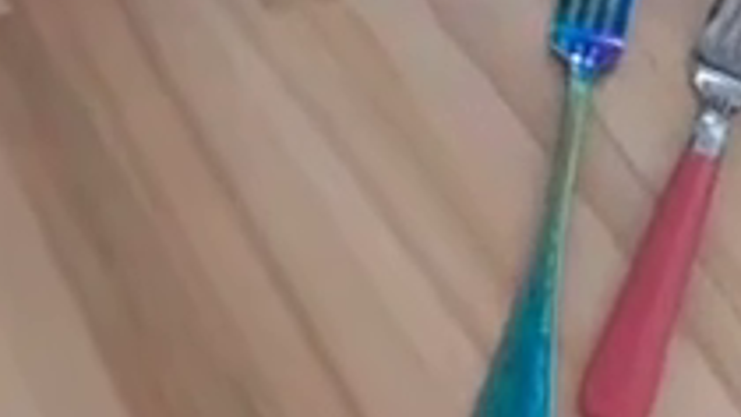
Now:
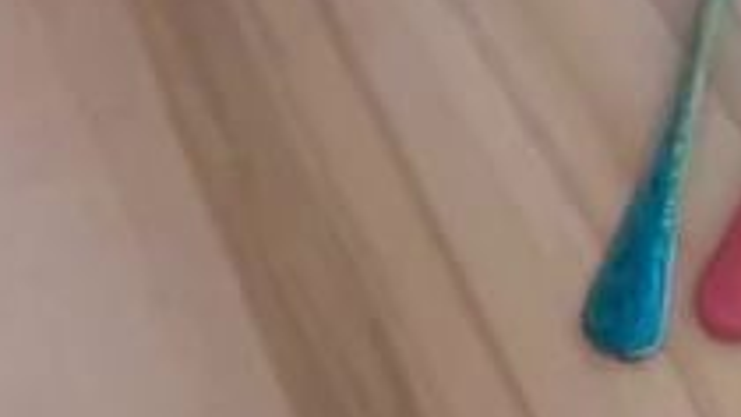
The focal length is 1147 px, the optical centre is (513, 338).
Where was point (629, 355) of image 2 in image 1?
out of view
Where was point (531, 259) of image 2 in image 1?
[419, 378]
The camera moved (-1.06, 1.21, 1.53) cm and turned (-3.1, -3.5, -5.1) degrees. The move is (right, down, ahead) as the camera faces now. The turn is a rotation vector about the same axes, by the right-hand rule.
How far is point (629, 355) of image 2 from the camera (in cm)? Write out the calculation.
In image 1: out of view, so can't triangulate
Depth: about 27.7 cm
